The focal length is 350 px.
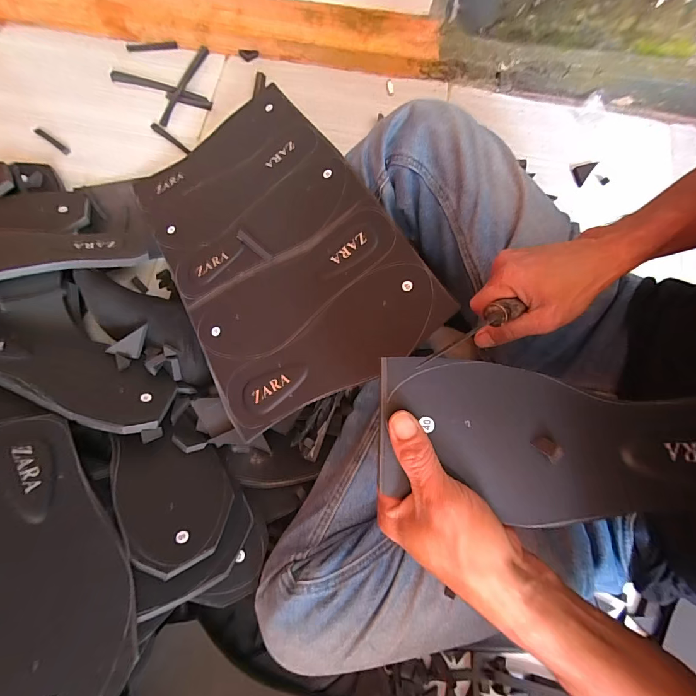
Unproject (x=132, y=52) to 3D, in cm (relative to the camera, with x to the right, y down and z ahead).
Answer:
(-37.7, -51.8, 61.5)

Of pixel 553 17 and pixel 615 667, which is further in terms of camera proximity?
pixel 553 17

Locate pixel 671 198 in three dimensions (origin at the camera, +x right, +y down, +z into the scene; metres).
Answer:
(0.259, -0.120, 0.281)

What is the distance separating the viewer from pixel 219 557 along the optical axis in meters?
0.34

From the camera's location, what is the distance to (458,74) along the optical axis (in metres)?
0.61

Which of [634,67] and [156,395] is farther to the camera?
[634,67]

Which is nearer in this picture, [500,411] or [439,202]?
[500,411]

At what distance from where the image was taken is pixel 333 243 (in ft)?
1.30

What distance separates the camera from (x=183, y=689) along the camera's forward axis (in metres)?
0.34

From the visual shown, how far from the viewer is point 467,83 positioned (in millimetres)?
613

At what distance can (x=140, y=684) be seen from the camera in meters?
0.33

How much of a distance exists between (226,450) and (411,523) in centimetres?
27.3

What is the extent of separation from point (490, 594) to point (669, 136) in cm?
81.3

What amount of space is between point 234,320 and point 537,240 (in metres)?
0.35

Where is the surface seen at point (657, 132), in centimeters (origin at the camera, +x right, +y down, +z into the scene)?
(54.0, -37.6, 61.2)

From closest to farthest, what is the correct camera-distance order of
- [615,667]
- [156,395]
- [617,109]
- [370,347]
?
[615,667] → [370,347] → [156,395] → [617,109]

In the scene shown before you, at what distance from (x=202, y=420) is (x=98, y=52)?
677 millimetres

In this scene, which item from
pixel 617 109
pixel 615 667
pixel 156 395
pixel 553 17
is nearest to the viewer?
pixel 615 667

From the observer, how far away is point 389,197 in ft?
1.32

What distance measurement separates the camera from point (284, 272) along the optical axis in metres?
0.41

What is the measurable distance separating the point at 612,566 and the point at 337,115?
2.347 ft

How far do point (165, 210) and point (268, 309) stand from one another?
23.5 centimetres

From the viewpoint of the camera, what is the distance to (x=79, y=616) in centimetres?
26.5
